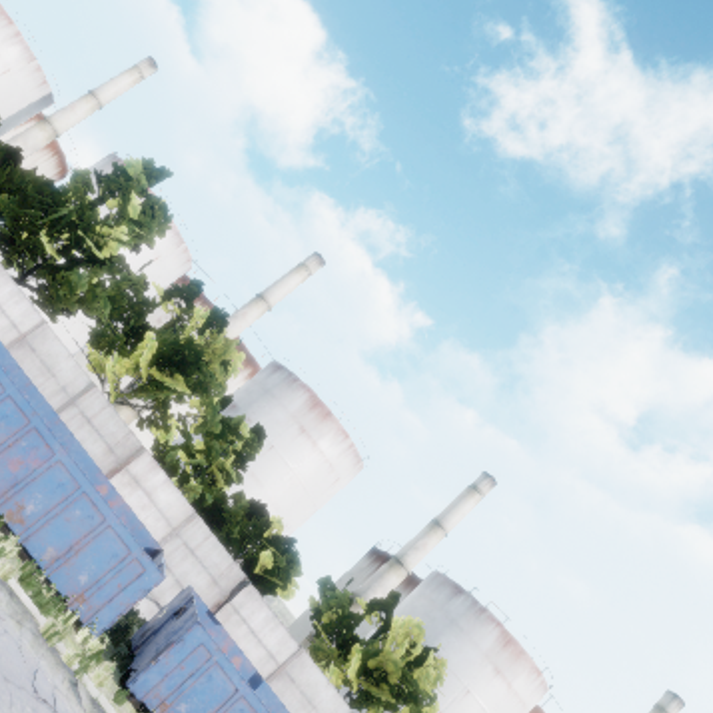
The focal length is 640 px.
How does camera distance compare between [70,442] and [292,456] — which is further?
[292,456]

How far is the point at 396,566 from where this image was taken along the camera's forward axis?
56.3m

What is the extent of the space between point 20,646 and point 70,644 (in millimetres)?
2885

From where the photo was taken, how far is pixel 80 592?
14409mm

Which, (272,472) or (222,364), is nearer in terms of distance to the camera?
(222,364)

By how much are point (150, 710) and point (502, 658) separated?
156ft

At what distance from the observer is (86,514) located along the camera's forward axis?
48.2 feet

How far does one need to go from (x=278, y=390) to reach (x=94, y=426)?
111 feet

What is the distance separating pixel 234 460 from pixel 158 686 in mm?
16212

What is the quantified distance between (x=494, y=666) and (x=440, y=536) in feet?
34.9

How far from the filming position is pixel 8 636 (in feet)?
35.3

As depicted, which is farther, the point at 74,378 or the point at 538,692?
the point at 538,692

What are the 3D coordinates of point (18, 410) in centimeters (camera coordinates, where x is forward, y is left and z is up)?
(1450, 825, -130)

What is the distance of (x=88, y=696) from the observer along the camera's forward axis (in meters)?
12.3

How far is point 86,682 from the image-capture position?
12.6m

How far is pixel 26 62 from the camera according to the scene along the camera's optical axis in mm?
53168

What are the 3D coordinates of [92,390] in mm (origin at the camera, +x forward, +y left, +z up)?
(21418, 9382, -1178)

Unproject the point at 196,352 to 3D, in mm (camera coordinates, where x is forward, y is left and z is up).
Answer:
(23324, 6121, 186)

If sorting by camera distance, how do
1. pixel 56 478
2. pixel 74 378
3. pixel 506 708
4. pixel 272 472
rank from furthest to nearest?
pixel 506 708 → pixel 272 472 → pixel 74 378 → pixel 56 478

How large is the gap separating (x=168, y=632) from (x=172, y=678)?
1.40 m

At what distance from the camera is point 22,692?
983 cm

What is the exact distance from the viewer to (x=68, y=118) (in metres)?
52.1

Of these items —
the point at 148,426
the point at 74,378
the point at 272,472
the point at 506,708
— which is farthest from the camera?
the point at 506,708
